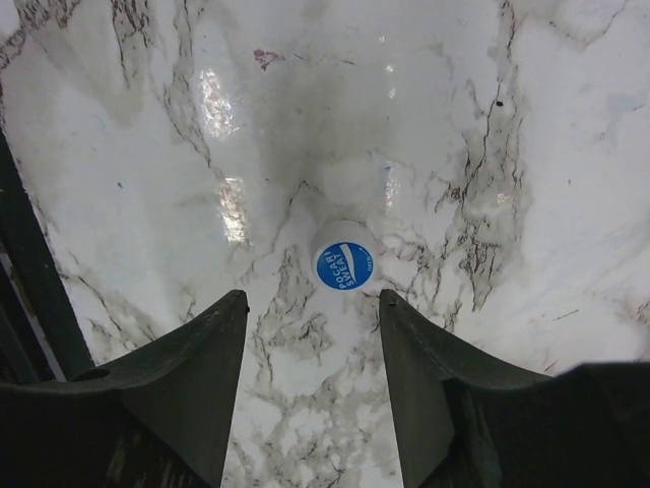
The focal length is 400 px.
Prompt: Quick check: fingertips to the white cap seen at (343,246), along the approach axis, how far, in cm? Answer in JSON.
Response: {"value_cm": 2.8}

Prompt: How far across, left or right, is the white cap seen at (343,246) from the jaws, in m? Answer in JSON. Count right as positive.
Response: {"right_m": 0.013}

